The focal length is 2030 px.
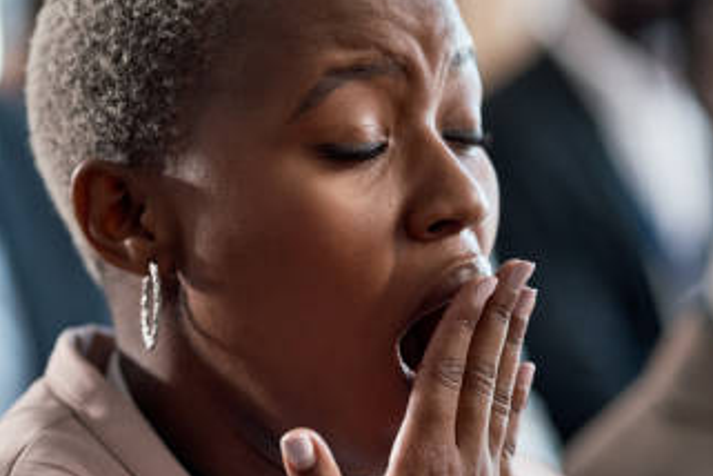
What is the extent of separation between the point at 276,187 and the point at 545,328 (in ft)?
5.70

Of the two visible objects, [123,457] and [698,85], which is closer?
[123,457]

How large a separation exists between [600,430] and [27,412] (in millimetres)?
909

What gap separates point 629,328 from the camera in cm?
303

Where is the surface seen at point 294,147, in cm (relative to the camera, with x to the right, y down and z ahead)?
(-4, -5, 123)

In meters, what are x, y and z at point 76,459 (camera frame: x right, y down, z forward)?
(-0.17, 0.14, 1.24)

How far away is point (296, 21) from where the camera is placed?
1.23 m

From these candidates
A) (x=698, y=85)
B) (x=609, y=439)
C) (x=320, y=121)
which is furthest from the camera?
(x=698, y=85)

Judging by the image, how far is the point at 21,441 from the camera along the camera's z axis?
1.26 metres

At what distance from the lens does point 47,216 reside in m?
2.76

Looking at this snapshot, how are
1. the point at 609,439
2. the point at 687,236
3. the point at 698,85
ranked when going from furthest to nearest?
the point at 687,236 > the point at 698,85 > the point at 609,439

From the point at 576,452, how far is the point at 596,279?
101 centimetres

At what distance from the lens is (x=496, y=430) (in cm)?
124

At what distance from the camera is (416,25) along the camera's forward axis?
1254mm

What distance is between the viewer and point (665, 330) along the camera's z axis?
3.07 metres

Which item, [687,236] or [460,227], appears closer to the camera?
[460,227]

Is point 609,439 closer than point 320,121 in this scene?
No

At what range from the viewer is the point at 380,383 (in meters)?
1.24

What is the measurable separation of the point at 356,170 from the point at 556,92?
2132 mm

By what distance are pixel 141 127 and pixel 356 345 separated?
19 centimetres

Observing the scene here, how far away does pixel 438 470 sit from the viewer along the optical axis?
120 cm

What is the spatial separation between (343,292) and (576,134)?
2.08 m

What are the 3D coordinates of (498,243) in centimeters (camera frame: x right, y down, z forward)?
(22, 1, 311)
